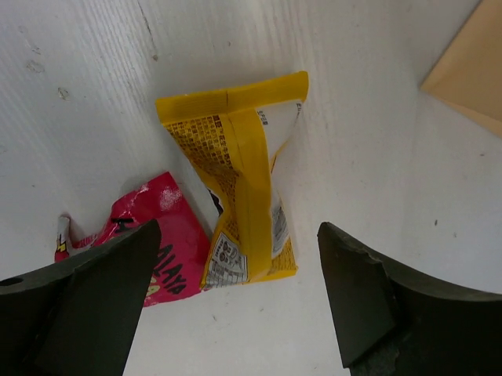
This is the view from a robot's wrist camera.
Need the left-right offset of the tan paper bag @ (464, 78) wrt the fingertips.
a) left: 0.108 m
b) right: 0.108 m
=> b)
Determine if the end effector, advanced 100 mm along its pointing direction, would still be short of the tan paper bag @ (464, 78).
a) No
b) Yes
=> a)
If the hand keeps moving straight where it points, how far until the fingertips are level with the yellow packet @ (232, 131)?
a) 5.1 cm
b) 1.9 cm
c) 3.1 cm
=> b)
